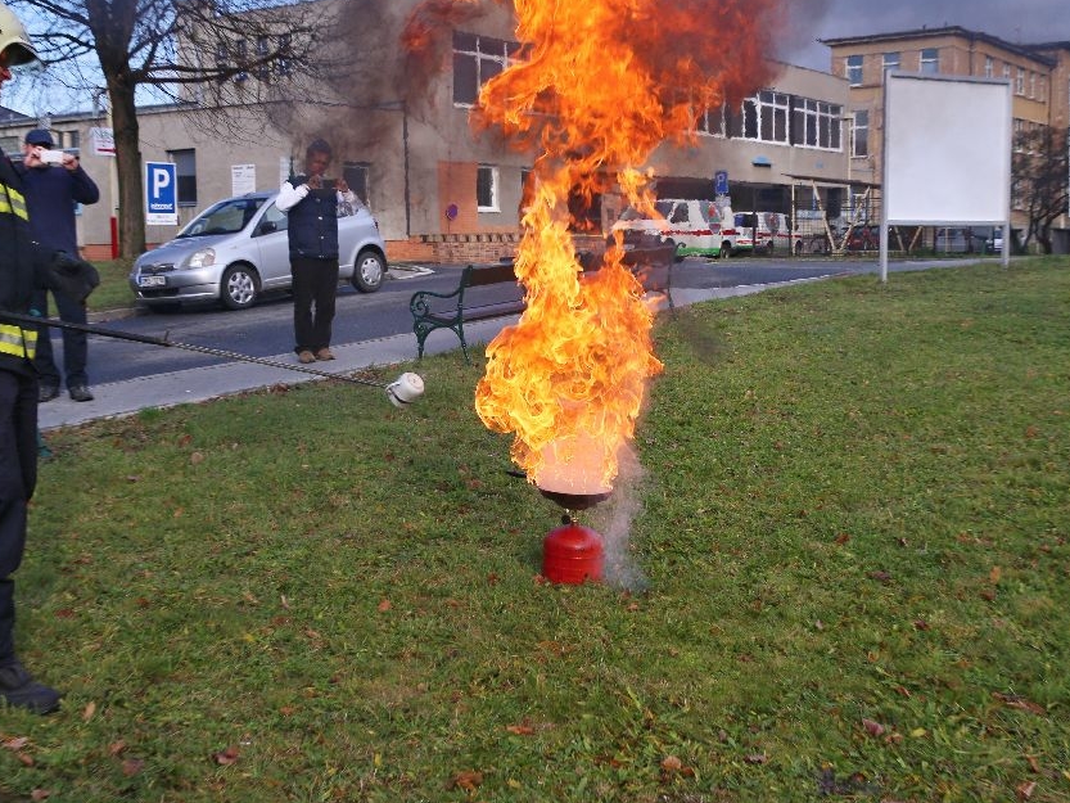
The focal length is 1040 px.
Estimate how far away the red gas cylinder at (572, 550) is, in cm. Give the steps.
Edges: (542, 554), (604, 554)
Physical span ≈ 28.4 cm
Span in the image = 604 - 542 = 62 px
Distance from the camera = focal length × physical span / span in the image = 1040 × 28.4 / 62 = 476.4 cm
